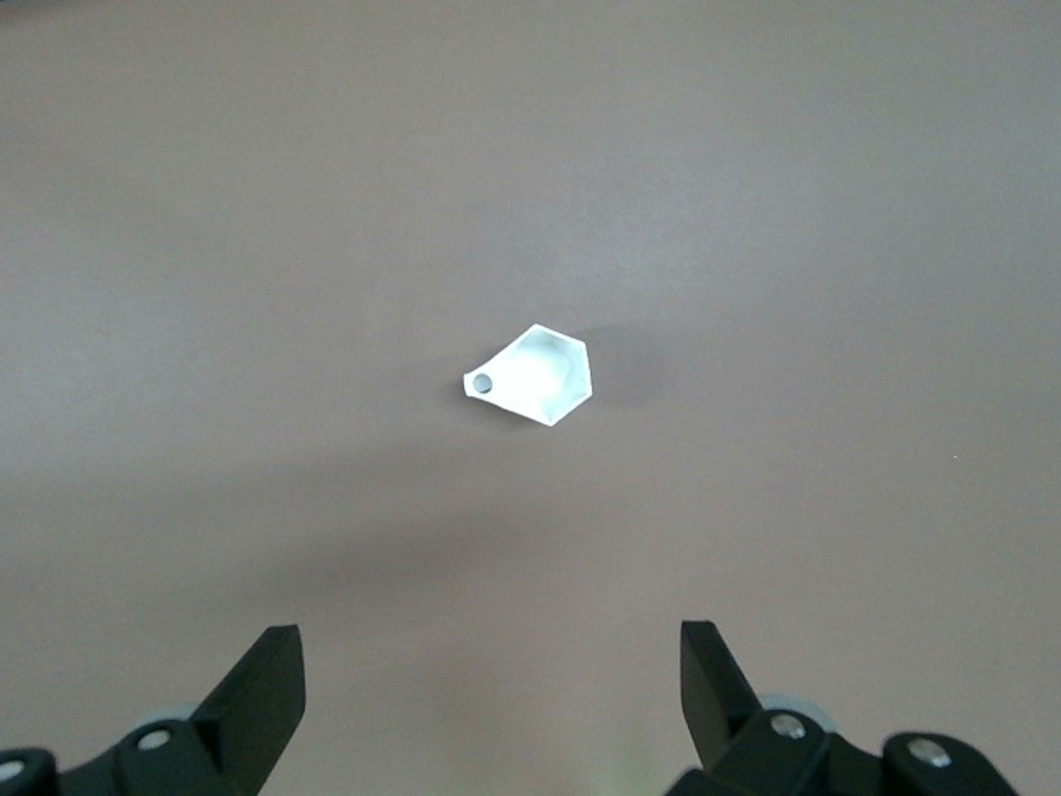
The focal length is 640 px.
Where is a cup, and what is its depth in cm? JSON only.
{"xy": [541, 373], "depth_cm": 61.3}
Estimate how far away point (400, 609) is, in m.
0.68
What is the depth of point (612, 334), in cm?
64.2
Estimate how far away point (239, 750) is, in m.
0.12
